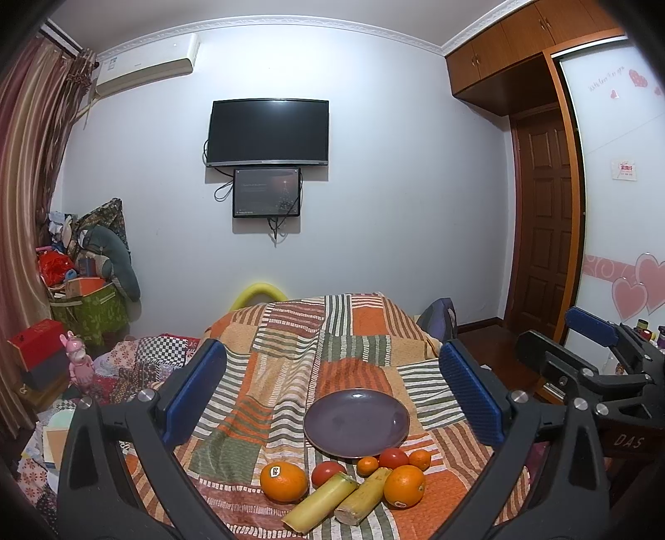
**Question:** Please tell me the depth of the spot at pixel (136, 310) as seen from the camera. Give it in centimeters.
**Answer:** Somewhere near 134.2 cm.

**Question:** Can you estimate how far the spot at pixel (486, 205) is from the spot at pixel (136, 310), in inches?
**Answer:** Straight line: 109.2 in.

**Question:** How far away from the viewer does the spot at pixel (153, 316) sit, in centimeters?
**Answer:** About 138.0 cm.

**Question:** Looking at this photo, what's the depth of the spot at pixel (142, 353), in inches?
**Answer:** 30.3 in, roughly.

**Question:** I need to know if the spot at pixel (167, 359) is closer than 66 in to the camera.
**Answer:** Yes.

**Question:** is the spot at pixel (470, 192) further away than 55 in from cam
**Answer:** Yes.

